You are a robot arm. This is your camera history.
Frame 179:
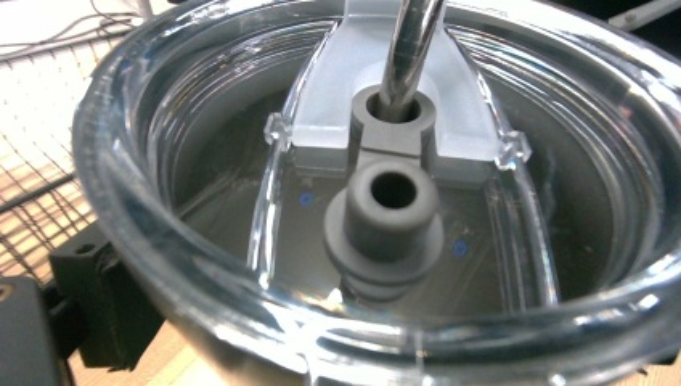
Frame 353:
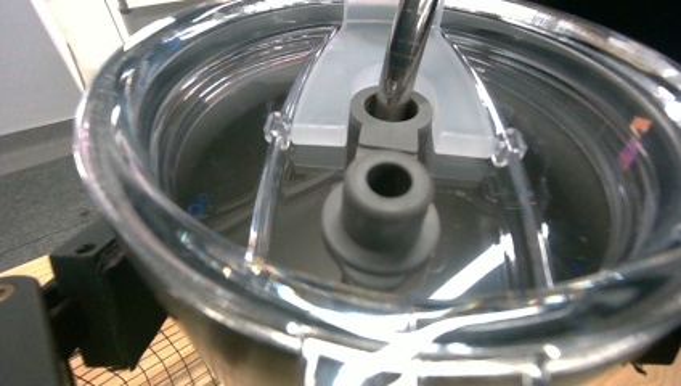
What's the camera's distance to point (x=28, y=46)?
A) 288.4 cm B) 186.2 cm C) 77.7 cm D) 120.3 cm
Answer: D
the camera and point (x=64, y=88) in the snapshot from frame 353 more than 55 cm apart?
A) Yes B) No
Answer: A
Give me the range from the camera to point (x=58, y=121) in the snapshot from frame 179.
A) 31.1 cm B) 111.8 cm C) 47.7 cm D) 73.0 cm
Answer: A
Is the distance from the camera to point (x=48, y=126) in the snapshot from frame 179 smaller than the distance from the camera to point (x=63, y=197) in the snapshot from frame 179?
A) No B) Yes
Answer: A
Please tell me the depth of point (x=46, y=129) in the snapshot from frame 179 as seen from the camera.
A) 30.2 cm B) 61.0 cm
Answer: A
